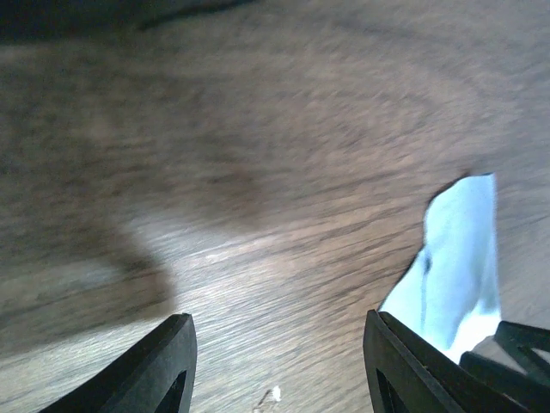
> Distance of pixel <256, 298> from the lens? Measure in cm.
11.8 centimeters
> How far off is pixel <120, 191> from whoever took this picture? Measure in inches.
3.2 inches
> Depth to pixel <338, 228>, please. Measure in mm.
126 millimeters
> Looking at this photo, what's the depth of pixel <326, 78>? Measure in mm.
100 millimeters
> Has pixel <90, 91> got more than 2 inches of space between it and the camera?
yes
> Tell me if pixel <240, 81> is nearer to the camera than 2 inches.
no
